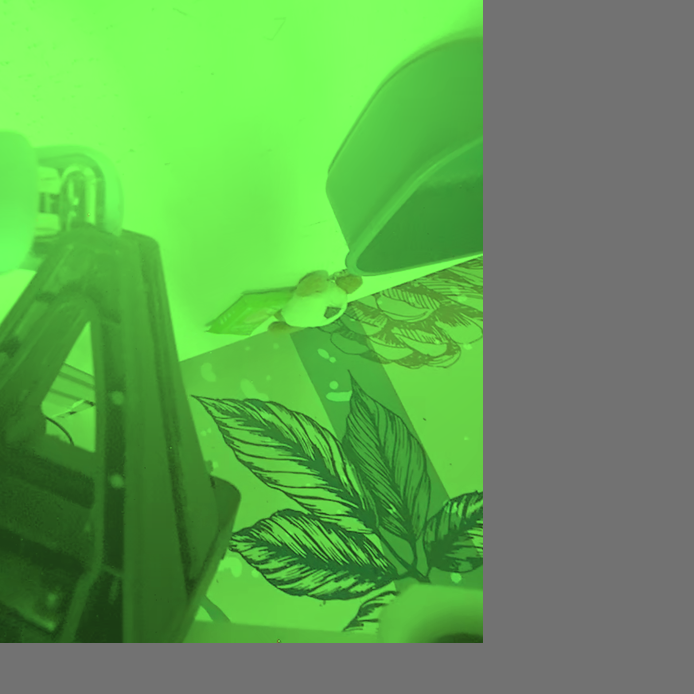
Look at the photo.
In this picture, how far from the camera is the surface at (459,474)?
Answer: 25.8 inches
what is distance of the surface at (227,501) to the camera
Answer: 6.4 inches
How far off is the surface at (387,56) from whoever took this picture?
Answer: 10.3 inches
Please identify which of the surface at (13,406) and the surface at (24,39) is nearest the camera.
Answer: the surface at (13,406)
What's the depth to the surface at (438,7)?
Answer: 9.4 inches
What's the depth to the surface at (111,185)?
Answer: 4.3 inches
